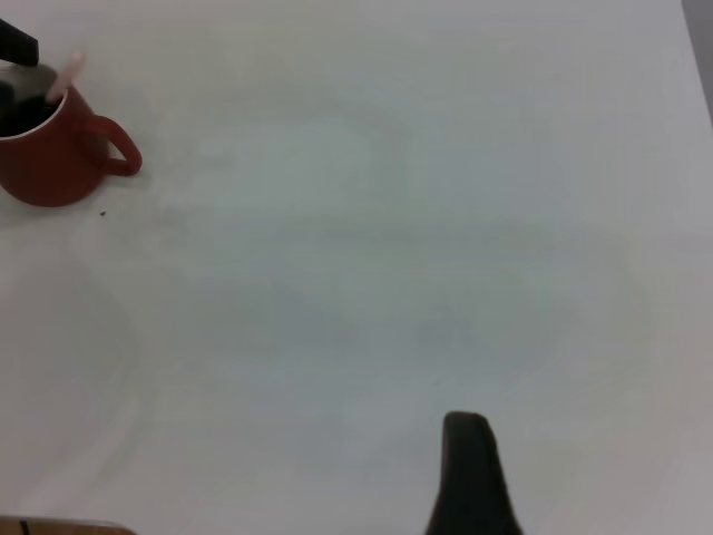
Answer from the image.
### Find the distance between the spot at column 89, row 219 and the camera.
The estimated depth of the spot at column 89, row 219 from the camera is 582 mm.

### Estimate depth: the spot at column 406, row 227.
The depth of the spot at column 406, row 227 is 573 mm.

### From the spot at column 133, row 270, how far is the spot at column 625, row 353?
The estimated distance from the spot at column 625, row 353 to the spot at column 133, row 270 is 394 mm.

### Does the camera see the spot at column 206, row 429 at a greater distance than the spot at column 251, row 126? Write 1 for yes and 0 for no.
0

